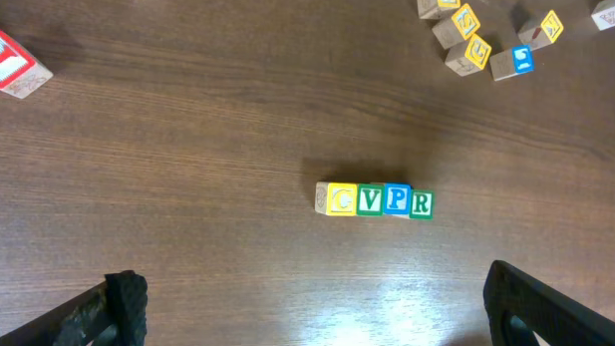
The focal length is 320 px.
Depth to the spot at pixel (x=592, y=126), please. Answer in cm.
Answer: The depth at the spot at pixel (x=592, y=126) is 47.6 centimeters.
What's the length of the vector from the spot at pixel (x=592, y=126) to the spot at pixel (x=323, y=211)? Answer in cm.
Answer: Measured point to point, the spot at pixel (x=592, y=126) and the spot at pixel (x=323, y=211) are 45.2 centimeters apart.
How much distance separates the camera from the spot at pixel (x=323, y=211)? Answer in cm.
Answer: The spot at pixel (x=323, y=211) has a depth from the camera of 30.8 centimeters.
Can you tell how far the spot at pixel (x=227, y=45) is from the camera? Answer in cm.
Answer: From where the picture was taken, the spot at pixel (x=227, y=45) is about 29.4 centimeters away.
Say which is more distant from the camera: the spot at pixel (x=601, y=77) or the spot at pixel (x=514, y=279).
Answer: Comparing the spot at pixel (x=514, y=279) and the spot at pixel (x=601, y=77), the more distant object is the spot at pixel (x=601, y=77).
What's the distance from my viewpoint to the spot at pixel (x=343, y=231)? Answer in cm.
Answer: The estimated depth of the spot at pixel (x=343, y=231) from the camera is 33.6 centimeters.
